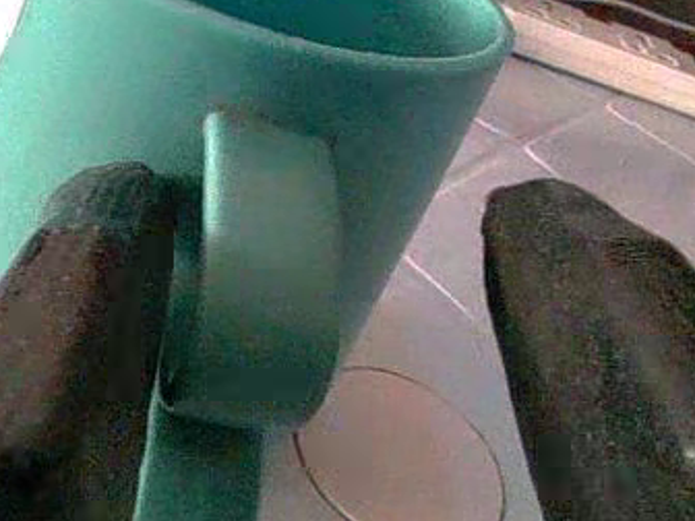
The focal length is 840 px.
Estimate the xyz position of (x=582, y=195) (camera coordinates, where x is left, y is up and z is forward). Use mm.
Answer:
(-25, 7, 95)

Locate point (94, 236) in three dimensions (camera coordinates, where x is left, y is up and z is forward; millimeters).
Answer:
(23, 2, 74)

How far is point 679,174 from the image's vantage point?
379 millimetres

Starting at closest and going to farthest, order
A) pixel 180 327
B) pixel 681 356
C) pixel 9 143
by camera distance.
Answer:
pixel 681 356, pixel 180 327, pixel 9 143

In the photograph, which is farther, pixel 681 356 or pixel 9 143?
pixel 9 143

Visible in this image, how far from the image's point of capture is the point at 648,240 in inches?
3.20

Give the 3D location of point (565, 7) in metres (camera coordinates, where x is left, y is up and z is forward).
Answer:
(-0.117, 0.137, 0.454)

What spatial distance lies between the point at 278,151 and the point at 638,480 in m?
0.05

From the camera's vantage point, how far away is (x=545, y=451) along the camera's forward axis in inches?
3.14

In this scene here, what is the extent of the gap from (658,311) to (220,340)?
0.129ft

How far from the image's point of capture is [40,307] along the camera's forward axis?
0.07m

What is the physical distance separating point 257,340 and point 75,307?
23 millimetres

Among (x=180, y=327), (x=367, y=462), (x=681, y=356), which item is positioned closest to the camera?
(x=681, y=356)

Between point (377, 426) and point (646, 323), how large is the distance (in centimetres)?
11.8

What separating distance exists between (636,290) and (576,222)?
0.044 ft

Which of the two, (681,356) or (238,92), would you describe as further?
(238,92)

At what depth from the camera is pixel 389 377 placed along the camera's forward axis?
198mm

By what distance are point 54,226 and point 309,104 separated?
35 millimetres

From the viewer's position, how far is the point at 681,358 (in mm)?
69

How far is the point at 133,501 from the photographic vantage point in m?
0.08

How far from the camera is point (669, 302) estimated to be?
7.3 centimetres

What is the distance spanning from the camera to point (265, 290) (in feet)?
0.28

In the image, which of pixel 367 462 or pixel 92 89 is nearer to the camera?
pixel 92 89
